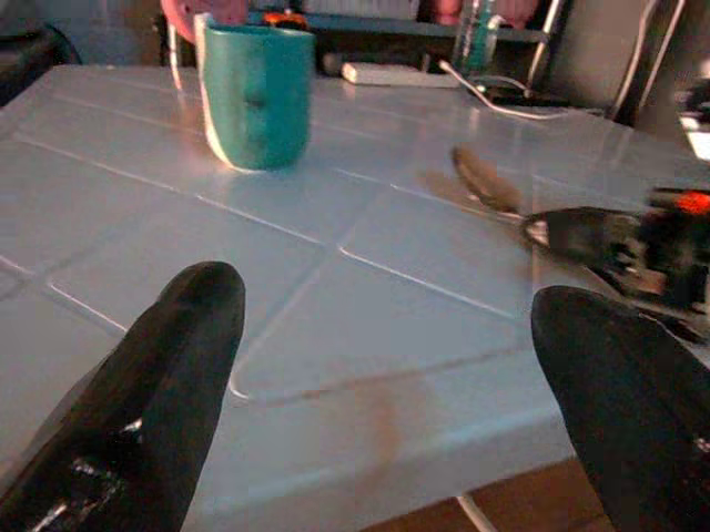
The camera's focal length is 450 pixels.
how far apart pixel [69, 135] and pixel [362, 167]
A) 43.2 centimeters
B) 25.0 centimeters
B
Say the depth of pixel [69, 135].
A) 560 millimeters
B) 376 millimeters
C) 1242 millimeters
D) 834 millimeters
B
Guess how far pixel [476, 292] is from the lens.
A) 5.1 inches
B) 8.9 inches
B
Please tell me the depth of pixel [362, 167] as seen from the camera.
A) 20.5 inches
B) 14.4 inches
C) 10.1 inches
B
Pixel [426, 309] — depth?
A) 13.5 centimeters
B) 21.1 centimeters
B
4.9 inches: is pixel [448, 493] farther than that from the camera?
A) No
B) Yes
B
